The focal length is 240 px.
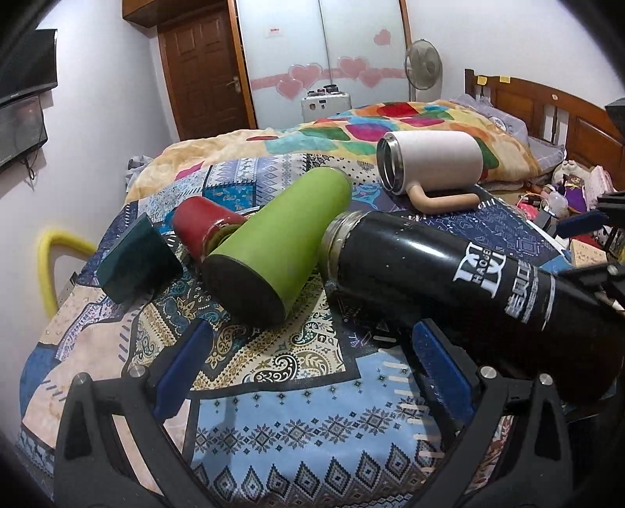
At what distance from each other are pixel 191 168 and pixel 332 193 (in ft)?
1.716

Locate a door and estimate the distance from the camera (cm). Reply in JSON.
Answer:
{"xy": [203, 74], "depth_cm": 185.6}

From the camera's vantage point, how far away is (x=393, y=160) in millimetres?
253

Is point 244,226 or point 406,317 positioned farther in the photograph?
point 244,226

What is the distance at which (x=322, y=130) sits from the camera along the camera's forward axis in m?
0.684

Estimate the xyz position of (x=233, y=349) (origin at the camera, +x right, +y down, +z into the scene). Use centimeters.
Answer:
(-5.4, 6.7, 14.7)

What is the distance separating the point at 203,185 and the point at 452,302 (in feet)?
1.713

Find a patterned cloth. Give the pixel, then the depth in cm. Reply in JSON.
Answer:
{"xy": [297, 422], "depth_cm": 10.1}

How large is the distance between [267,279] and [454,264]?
0.317 feet

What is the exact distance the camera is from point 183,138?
2263 millimetres

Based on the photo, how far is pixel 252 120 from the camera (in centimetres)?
179.6

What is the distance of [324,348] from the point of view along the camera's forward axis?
0.469 feet

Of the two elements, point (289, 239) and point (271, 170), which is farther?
point (271, 170)

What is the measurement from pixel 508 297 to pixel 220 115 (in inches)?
111.36

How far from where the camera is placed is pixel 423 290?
0.108m

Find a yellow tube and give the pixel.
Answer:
(44, 267)

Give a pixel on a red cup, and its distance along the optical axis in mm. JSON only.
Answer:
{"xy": [203, 226], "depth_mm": 188}

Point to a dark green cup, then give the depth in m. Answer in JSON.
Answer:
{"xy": [136, 262], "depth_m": 0.186}

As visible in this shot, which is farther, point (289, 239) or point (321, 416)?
point (289, 239)

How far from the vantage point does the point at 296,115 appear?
1855 millimetres

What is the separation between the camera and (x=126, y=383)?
0.053 m

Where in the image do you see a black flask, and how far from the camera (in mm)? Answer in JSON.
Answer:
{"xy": [461, 281], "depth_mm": 96}

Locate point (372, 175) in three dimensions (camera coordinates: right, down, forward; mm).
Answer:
(138, -177, 525)
